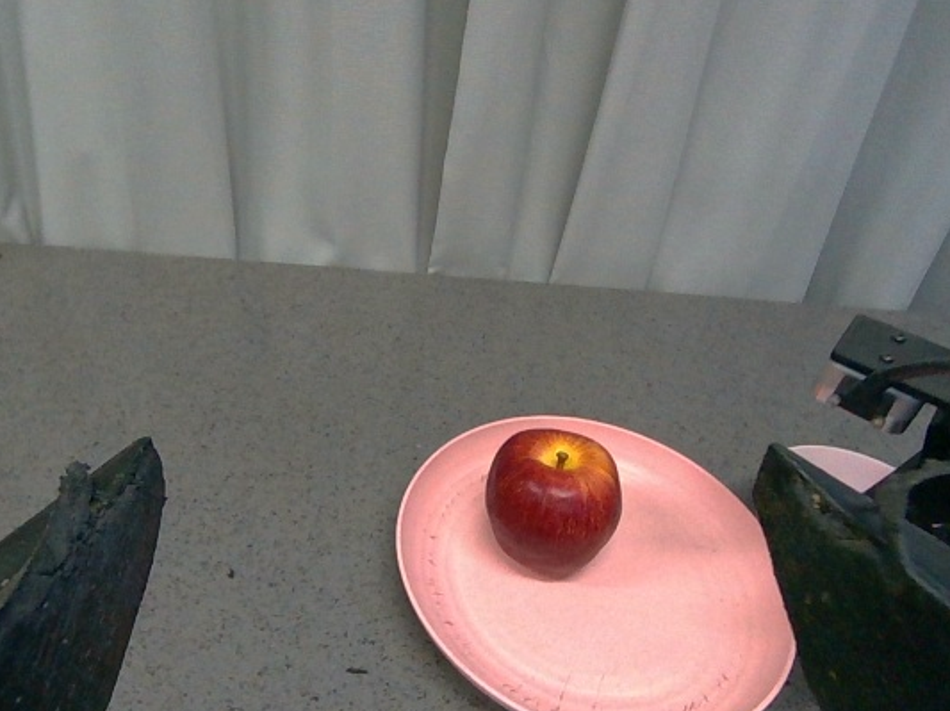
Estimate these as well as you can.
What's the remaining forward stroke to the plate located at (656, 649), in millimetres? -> Roughly 169 mm
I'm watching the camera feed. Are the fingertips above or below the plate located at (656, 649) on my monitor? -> Above
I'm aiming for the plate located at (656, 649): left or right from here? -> Right
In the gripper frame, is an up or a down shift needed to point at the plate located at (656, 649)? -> Down
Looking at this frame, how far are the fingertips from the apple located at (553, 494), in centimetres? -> Roughly 30.8 cm
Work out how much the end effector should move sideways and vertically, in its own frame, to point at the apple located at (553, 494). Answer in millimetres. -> 81 mm right, then 204 mm down
